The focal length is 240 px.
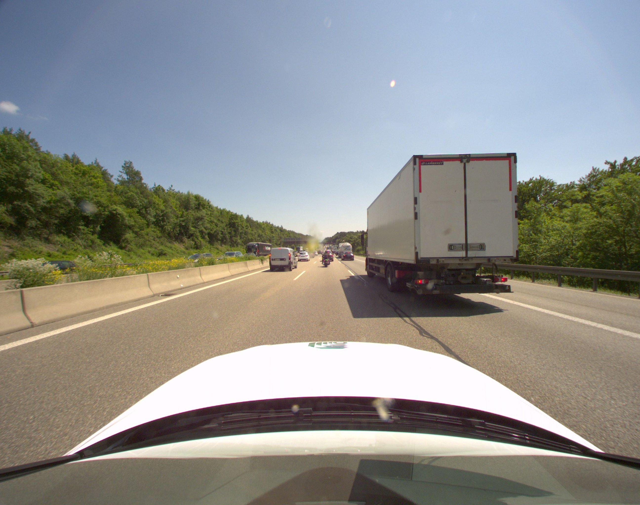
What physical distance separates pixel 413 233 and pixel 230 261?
46.7 feet

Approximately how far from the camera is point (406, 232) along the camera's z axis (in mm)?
6700

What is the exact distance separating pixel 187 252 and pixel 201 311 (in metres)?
56.8

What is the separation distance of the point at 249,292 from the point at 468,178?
313 inches

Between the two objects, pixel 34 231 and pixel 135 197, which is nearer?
pixel 34 231

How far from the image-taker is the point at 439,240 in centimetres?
576

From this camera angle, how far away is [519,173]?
5.79 m

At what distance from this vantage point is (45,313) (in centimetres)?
539

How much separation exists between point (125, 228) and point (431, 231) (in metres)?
50.8

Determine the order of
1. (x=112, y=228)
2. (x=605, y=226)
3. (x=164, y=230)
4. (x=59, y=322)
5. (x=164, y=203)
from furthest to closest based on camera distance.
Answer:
1. (x=164, y=203)
2. (x=164, y=230)
3. (x=112, y=228)
4. (x=605, y=226)
5. (x=59, y=322)

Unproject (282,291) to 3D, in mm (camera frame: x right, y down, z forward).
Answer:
(-1593, 1540, 9150)

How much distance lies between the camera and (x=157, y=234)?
49.6 m

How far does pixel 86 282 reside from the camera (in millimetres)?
6480

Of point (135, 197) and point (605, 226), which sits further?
point (135, 197)

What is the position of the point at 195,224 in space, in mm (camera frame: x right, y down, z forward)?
(-35907, -7395, 66666)

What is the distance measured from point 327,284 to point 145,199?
5325 cm

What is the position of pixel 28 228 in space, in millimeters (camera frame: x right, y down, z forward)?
(-36565, -2732, 29559)

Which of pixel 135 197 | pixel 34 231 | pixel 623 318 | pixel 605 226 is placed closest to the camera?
pixel 623 318

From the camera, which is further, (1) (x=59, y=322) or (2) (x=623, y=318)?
(1) (x=59, y=322)

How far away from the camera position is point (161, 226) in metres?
51.8

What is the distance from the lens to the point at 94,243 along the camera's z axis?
114 feet

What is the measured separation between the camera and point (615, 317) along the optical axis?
17.0 feet

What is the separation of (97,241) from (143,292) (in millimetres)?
39089
